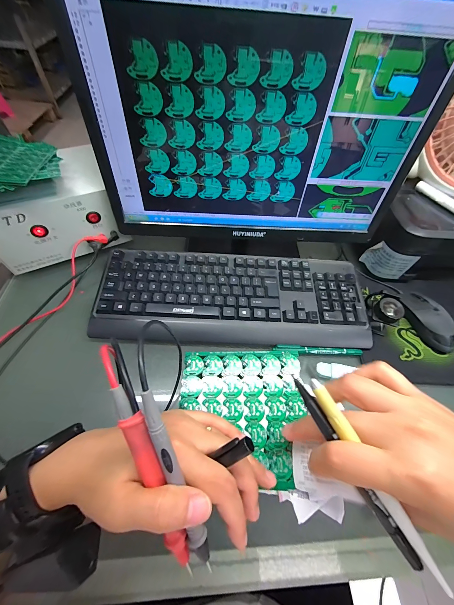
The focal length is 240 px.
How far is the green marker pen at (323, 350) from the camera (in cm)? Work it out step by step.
Edges: (272, 349), (362, 353)
True size across the line of sight ≈ 14.1 cm
Size in pixels = √((362 - 272)² + (353 - 349)²) = 90 px
Depth = focal length × true size / size in pixels = 240 × 14.1 / 90 = 37.6 cm
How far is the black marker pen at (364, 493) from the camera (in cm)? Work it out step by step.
Edges: (294, 379), (419, 571)
True size across the line of sight ≈ 14.9 cm
Size in pixels = √((419 - 294)² + (571 - 379)²) = 229 px
Depth = focal length × true size / size in pixels = 240 × 14.9 / 229 = 15.6 cm
